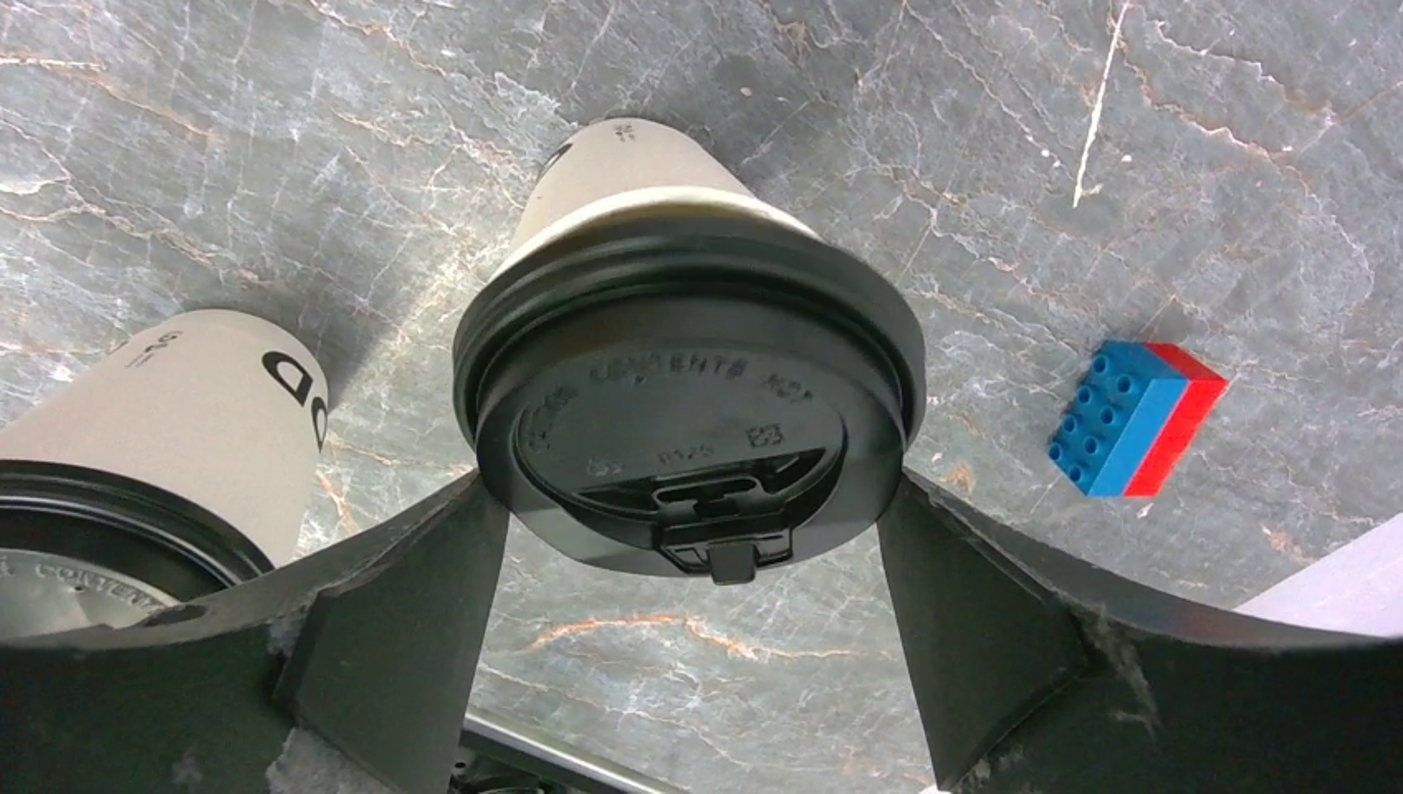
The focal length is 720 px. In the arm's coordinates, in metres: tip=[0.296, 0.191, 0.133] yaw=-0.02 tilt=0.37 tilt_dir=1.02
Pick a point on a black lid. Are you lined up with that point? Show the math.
Black lid: pixel (689, 354)
Where the gripper would land: (690, 479)
Error right in the image: about -0.004 m
Error up in the image: about 0.042 m
Image right, in the arm's axes = (cos(yaw), sin(yaw)) = (cos(-0.02), sin(-0.02)) = (1.000, -0.020)
Image up, in the arm's axes = (-sin(yaw), cos(yaw)) = (0.020, 1.000)
Move = error right * image right + error up * image up = -0.004 * (1.000, -0.020) + 0.042 * (0.020, 1.000) = (-0.003, 0.042) m
Target = tip + move = (0.296, 0.191) + (-0.003, 0.042) = (0.293, 0.233) m
Distance to move = sqrt((-0.003)^2 + 0.042^2) = 0.042 m
Lined up (within 0.02 m)? 0.042 >= 0.02, so no
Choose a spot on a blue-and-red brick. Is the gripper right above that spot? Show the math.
Blue-and-red brick: pixel (1147, 389)
Where the gripper would land: (690, 479)
Error right in the image: about 0.207 m
Error up in the image: about -0.059 m, ignoring height (the point only appears above the landing spot because of the viewpoint)
Image right, in the arm's axes = (cos(yaw), sin(yaw)) = (cos(-0.02), sin(-0.02)) = (1.000, -0.020)
Image up, in the arm's axes = (-sin(yaw), cos(yaw)) = (0.020, 1.000)
Move = error right * image right + error up * image up = 0.207 * (1.000, -0.020) + (-0.059) * (0.020, 1.000) = (0.206, -0.063) m
Target = tip + move = (0.296, 0.191) + (0.206, -0.063) = (0.502, 0.128) m
Distance to move = sqrt(0.206^2 + (-0.063)^2) = 0.215 m
Lined up (within 0.02 m)? 0.215 >= 0.02, so no
